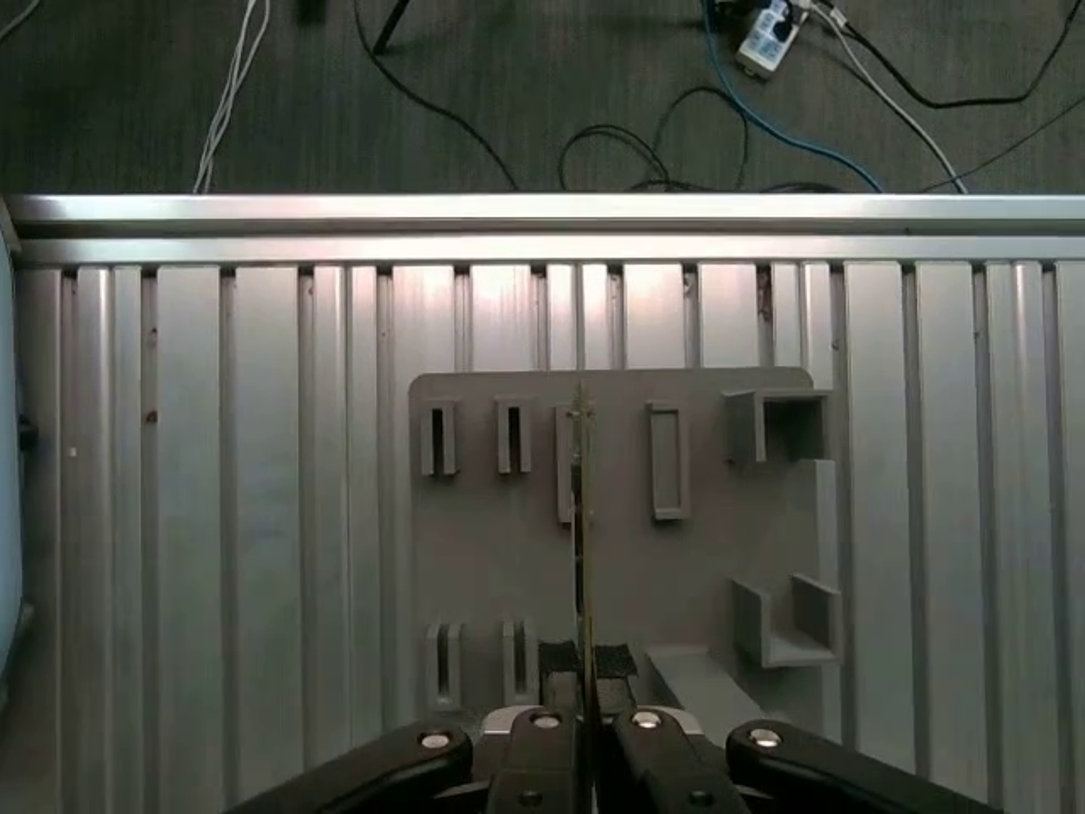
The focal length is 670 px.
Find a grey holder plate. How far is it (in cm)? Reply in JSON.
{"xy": [490, 562], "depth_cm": 33.6}
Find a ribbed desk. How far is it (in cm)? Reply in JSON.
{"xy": [204, 511], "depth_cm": 33.7}
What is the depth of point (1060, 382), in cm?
36.3
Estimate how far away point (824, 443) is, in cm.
30.9
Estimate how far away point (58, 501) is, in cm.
33.3
